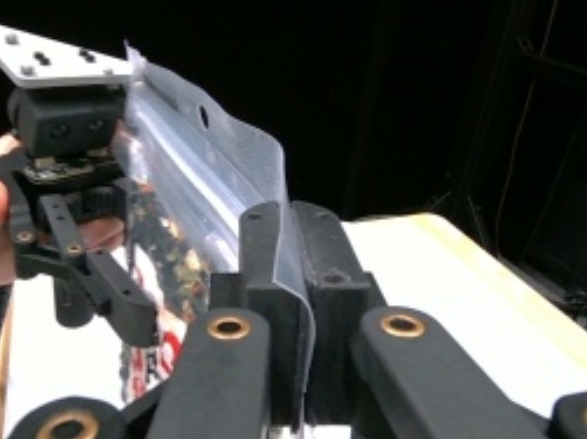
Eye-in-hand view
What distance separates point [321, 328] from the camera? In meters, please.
0.079 meters
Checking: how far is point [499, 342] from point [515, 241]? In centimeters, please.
132.9 centimeters
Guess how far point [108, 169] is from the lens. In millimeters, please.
254 millimeters
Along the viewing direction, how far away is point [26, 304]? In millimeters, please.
484 millimeters
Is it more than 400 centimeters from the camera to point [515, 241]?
no
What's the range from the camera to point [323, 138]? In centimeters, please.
150.5 centimeters
